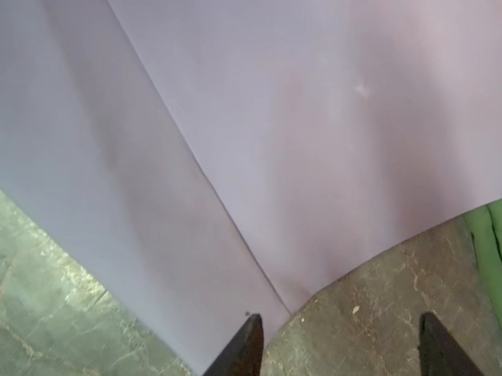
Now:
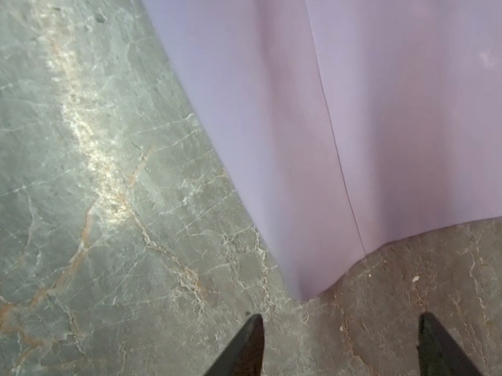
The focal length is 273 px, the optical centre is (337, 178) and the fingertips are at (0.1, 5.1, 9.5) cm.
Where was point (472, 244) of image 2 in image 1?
[408, 257]
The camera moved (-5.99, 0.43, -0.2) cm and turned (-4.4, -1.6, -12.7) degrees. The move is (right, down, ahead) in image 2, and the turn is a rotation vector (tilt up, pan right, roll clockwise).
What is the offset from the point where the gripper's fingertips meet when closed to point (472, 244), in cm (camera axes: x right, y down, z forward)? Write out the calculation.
In image 1: (408, 257)
Lens distortion: small
Without the rotation = (408, 257) rotated by (4.4, 1.6, 12.7) degrees = (398, 250)
Disparity in x = 398 − 472 = -74 px
Pixels from centre = 398 − 337 = 61 px
Depth = (focal length × move right − pixels from centre × move ahead) / disparity = (273 × (-5.99) − 61 × (-0.2)) / (-74) = (-1635.27 − (-12.2)) / (-74) = -1623.07 / (-74) = 21.9 cm
Right of the camera ≈ 10.9 cm
Down from the camera ≈ 4.9 cm
Offset = (right, down, depth) − fingertips = (10.9, 4.9, 21.9) − (0.1, 5.1, 9.5) = (10.8, -0.2, 12.4) cm
Between the fingers? no
